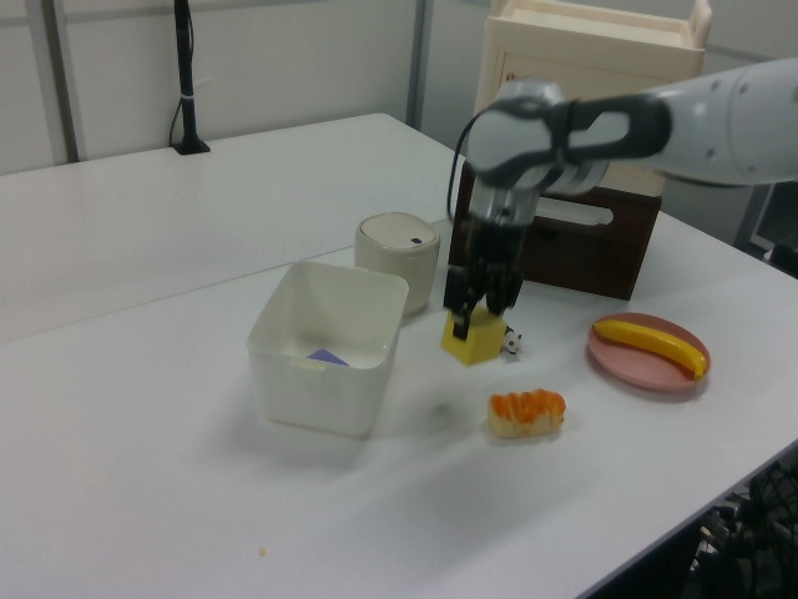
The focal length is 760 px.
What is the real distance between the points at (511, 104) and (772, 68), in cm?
27.0
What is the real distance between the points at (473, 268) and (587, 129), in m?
0.299
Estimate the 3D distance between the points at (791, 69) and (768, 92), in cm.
2.6
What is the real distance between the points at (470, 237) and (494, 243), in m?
0.038
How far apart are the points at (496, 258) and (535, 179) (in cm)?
15.9
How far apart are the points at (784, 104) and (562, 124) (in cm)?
21.1
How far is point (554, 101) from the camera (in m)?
0.925
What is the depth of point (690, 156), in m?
0.708
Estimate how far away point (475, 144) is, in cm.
86.0
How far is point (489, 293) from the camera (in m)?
1.043
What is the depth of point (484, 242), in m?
0.999
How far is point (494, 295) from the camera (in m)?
1.056
